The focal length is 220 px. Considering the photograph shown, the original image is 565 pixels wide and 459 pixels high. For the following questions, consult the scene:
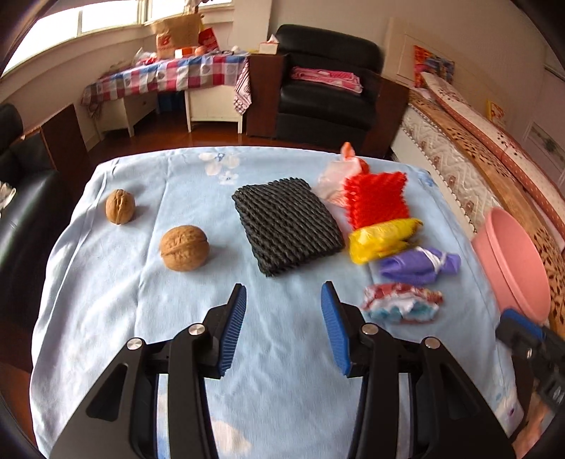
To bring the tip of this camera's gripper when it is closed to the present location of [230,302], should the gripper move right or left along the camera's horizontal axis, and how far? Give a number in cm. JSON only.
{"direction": "left", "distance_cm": 2.5}

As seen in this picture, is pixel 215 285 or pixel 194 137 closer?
pixel 215 285

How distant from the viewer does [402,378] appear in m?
0.124

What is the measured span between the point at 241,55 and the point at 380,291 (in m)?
1.267

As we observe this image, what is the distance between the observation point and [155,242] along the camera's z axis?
0.174 m

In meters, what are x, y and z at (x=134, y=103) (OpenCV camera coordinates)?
(-1.100, -0.953, 1.113)

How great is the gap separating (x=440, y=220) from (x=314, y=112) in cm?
105.3

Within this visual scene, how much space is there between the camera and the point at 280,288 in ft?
0.542

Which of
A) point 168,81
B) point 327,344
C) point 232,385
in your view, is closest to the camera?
point 232,385

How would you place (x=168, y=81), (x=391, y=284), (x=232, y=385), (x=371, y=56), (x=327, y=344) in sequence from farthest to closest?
(x=371, y=56), (x=168, y=81), (x=391, y=284), (x=327, y=344), (x=232, y=385)

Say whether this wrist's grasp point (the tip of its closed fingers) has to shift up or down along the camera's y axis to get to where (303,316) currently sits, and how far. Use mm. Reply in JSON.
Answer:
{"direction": "down", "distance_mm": 27}

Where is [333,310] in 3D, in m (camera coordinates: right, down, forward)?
(0.023, 0.035, 0.093)

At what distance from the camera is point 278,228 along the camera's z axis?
0.179 meters

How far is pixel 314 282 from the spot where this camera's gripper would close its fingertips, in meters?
0.049

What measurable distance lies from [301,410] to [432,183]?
342 mm

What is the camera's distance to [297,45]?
112.1cm

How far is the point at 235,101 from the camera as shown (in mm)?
1038

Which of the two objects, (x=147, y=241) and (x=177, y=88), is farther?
(x=177, y=88)

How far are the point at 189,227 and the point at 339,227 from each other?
135 millimetres

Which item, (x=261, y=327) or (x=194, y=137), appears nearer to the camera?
(x=261, y=327)

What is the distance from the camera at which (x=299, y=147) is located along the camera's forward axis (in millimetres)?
1226

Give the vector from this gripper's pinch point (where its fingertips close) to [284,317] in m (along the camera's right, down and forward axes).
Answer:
(0.001, 0.027, 0.020)

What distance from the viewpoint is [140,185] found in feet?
0.688

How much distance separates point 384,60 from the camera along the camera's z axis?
1.151 m

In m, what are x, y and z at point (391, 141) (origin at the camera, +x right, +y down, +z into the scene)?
(0.697, -0.590, 1.186)

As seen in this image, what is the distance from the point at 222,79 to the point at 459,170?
1277mm

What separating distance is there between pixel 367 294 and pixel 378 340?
0.344 feet
